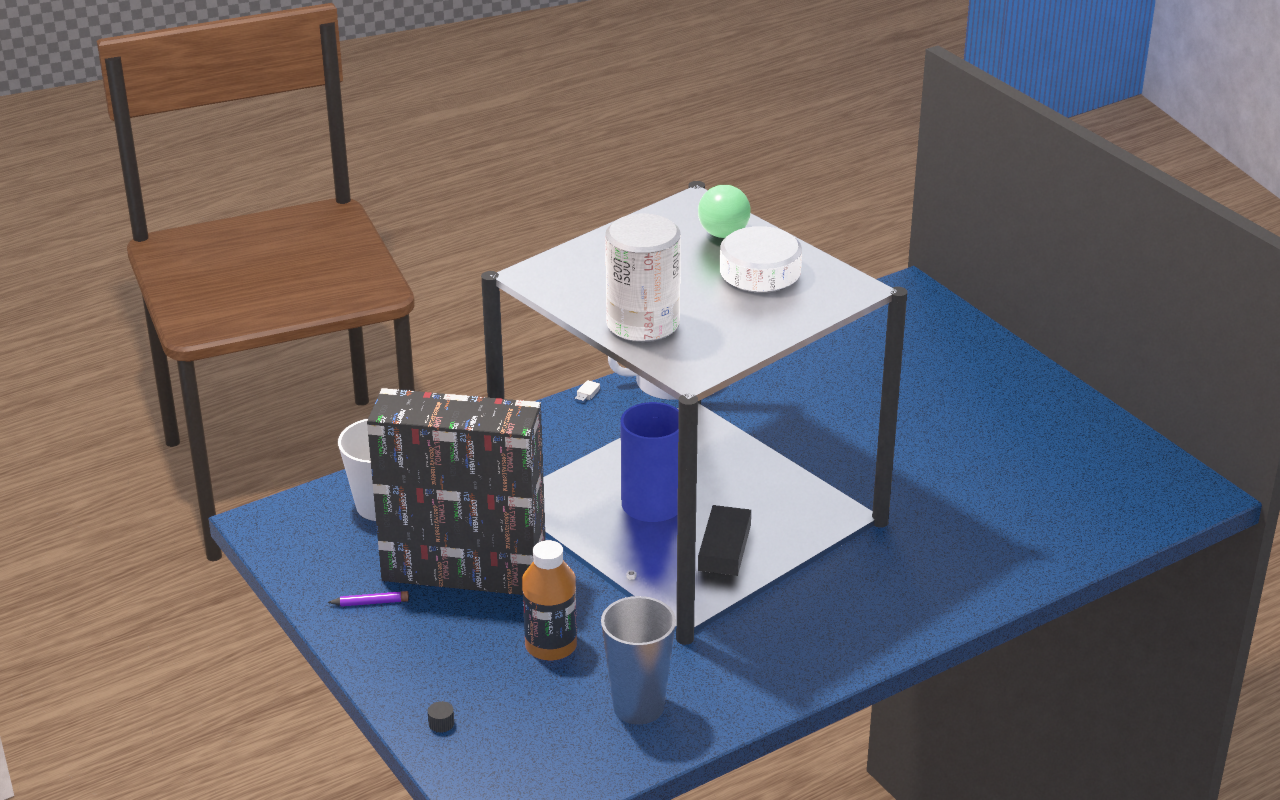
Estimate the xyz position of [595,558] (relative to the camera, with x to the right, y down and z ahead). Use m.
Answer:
(-0.048, 0.172, 2.286)

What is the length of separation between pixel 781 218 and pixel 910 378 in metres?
2.265

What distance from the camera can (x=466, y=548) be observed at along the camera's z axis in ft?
7.292

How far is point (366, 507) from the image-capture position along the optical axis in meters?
2.344

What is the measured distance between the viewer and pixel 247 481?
399.4 centimetres

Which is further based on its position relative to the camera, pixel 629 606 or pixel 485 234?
pixel 485 234

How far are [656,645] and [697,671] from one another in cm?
14.4

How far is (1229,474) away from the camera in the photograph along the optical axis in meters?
2.410

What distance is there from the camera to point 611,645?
202.7cm

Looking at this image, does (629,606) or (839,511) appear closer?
(629,606)

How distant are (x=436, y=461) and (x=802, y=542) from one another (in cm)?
42.4

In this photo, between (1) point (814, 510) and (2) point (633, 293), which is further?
(1) point (814, 510)

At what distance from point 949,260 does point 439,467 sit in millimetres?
874

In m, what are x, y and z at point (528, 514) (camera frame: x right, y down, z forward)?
(-0.116, 0.119, 2.184)

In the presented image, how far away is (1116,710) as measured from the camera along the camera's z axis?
2736 mm

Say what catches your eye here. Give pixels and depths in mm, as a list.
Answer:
- pen [371, 599]: 2230 mm
- cup [638, 656]: 2021 mm

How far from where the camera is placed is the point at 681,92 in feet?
17.567

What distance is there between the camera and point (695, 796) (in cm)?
330.9
